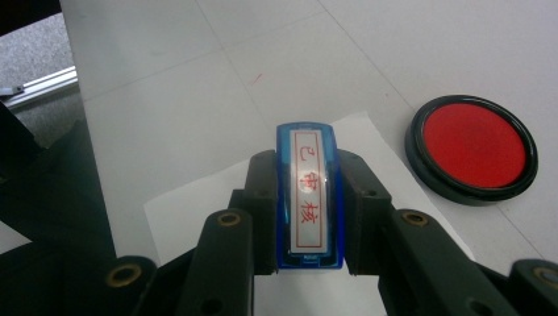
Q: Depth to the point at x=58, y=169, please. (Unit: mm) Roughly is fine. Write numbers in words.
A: two hundred fifty-four millimetres
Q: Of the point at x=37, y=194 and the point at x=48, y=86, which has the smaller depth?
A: the point at x=37, y=194
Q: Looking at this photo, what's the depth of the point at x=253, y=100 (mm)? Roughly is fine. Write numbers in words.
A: one hundred ninety-seven millimetres
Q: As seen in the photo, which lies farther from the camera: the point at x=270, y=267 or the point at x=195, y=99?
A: the point at x=195, y=99
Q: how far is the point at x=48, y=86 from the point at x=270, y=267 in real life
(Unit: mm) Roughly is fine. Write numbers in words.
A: one thousand three hundred sixty millimetres
